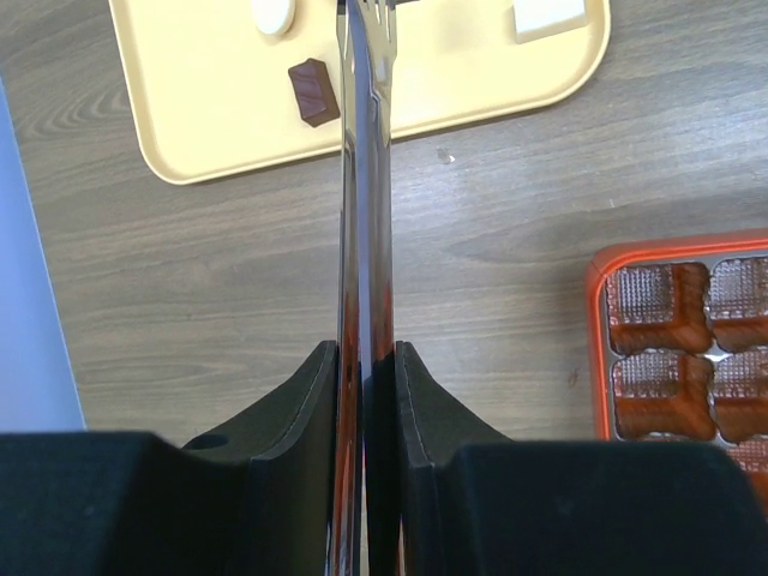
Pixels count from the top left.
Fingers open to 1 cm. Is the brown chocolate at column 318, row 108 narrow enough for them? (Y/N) N
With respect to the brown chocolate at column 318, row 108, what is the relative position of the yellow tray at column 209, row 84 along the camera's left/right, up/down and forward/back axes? left by 8.1 cm, up by 3.3 cm and forward by 3.9 cm
